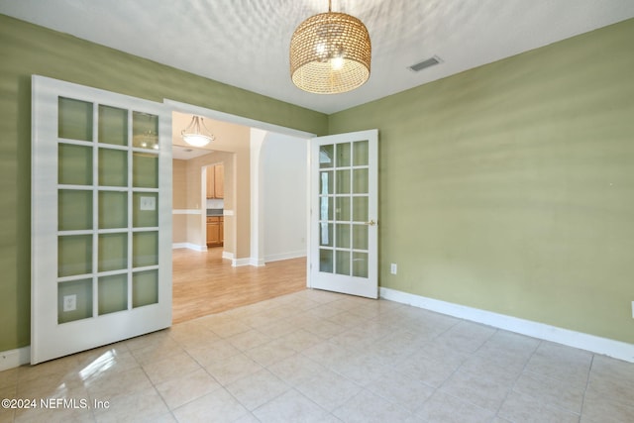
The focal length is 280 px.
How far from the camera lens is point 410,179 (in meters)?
3.27

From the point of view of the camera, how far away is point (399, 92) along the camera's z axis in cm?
334

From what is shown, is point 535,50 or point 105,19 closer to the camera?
point 105,19

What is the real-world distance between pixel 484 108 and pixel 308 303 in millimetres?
2768

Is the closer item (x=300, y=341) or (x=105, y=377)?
(x=105, y=377)

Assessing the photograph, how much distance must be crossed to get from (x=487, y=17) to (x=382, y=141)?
1646 millimetres

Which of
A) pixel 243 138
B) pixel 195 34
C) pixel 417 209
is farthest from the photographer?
pixel 243 138

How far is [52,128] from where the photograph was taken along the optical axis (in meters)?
2.07

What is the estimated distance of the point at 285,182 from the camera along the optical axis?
6352 mm

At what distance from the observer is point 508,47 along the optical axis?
2393mm

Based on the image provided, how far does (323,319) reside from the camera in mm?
2842

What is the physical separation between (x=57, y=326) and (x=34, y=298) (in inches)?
10.4

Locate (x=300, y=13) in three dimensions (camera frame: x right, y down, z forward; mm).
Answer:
(-115, -1395, 1979)

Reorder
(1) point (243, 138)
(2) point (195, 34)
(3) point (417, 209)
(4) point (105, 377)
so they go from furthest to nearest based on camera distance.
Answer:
(1) point (243, 138) > (3) point (417, 209) > (2) point (195, 34) > (4) point (105, 377)

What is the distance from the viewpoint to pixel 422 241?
3.18 m

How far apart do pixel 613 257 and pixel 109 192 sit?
13.2 ft

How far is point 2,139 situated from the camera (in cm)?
198

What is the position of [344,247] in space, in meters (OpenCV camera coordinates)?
(0.36, 0.48, 3.75)

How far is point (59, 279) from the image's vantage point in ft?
6.91

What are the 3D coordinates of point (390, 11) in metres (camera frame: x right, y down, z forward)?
(0.51, -1.39, 1.95)

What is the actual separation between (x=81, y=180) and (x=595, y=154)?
404 cm

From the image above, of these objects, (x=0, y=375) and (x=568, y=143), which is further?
(x=568, y=143)

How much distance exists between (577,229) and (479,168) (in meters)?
0.89
